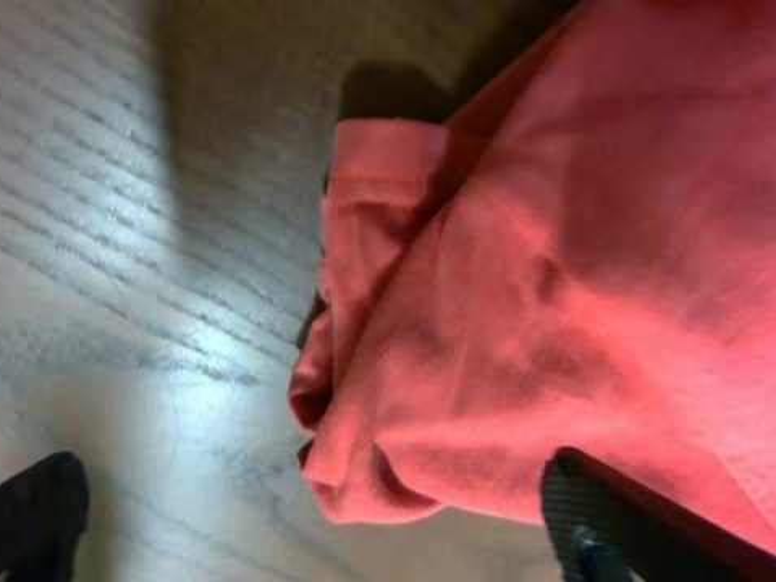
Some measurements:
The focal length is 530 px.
how far ahead along the gripper direction is the red cloth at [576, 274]
3.0 cm.
How far left or right of the fingertips is the red cloth?
Right: 5.6 cm.
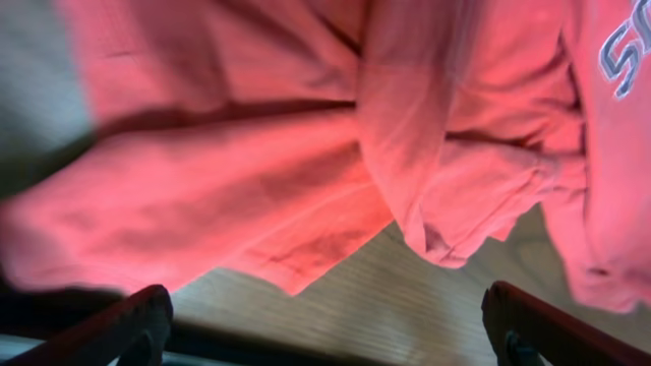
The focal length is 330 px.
how far ahead along the gripper direction is the red cloth at [347, 115]
10.2 cm.
How far left or right of the fingertips is the red cloth at [347, 115]?
Right: 1.1 cm.
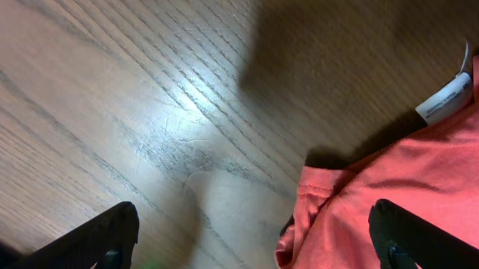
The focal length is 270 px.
how far ahead along the gripper direction is the red fabric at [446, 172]
5.2 cm.
How far left or right of the fingertips is the red fabric?
Right: 10.9 cm.
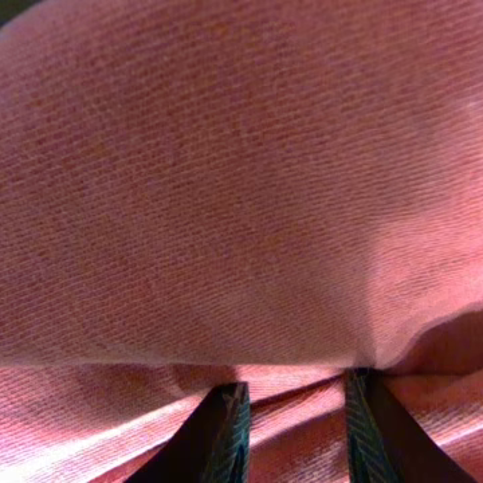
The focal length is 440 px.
How far left or right of the fingertips is the cloth at [266, 193]?
Left: 0.4 cm.
